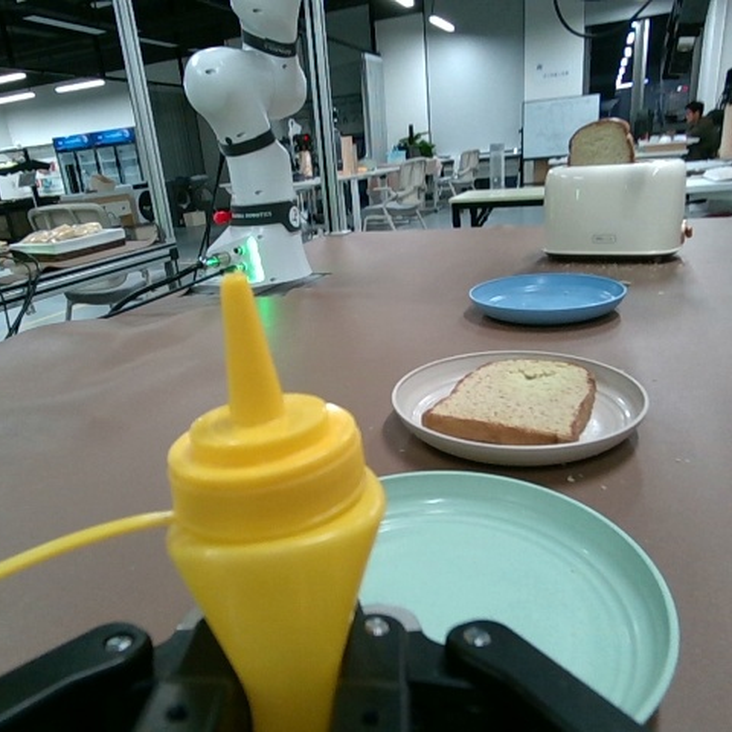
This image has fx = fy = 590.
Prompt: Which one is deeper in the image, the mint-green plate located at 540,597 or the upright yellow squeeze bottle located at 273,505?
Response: The mint-green plate

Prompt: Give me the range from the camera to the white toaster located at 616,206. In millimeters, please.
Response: 1006 mm

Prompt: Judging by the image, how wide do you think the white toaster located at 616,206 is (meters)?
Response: 0.154 m

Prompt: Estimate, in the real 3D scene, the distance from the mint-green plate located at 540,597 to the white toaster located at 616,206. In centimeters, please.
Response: 89.6 cm

